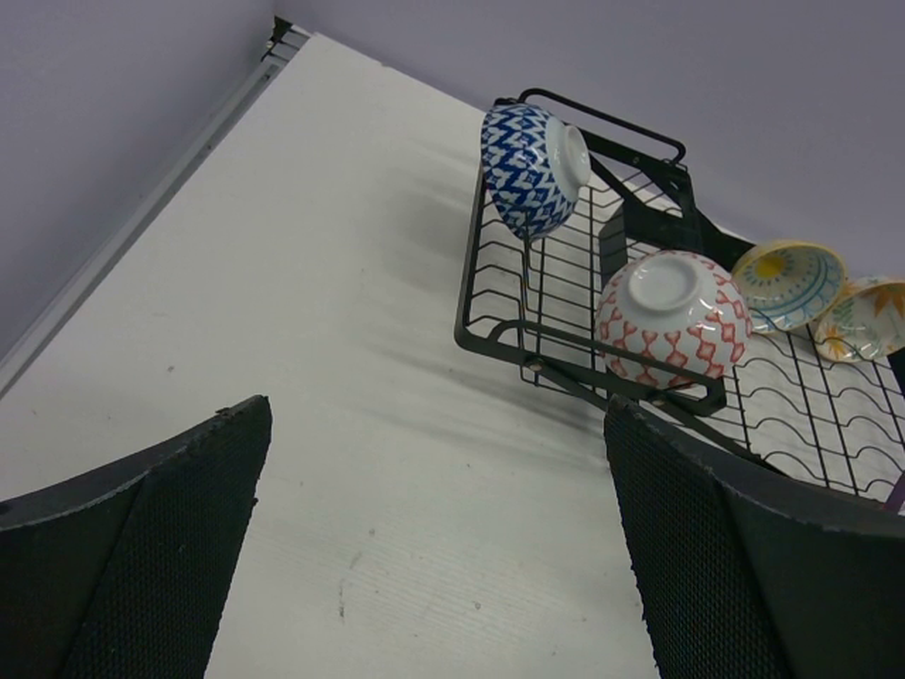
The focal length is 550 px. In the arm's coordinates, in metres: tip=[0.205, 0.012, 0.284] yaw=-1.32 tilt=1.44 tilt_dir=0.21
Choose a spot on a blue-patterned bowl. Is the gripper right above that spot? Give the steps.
Blue-patterned bowl: pixel (535, 161)
Where the gripper would land: (316, 601)
Error right in the picture ~ 0.102 m
Error up in the picture ~ 0.278 m
Picture right, in the arm's axes = (cos(yaw), sin(yaw)) = (cos(-1.32), sin(-1.32)) = (0.248, -0.969)
Picture up, in the arm's axes = (-sin(yaw), cos(yaw)) = (0.969, 0.248)
Move = error right * picture right + error up * picture up = 0.102 * (0.248, -0.969) + 0.278 * (0.969, 0.248) = (0.295, -0.030) m
Target = tip + move = (0.205, 0.012) + (0.295, -0.030) = (0.500, -0.018) m
Distance to move = sqrt(0.295**2 + (-0.030)**2) = 0.297 m
Lined up (within 0.02 m)? 0.297 >= 0.02, so no
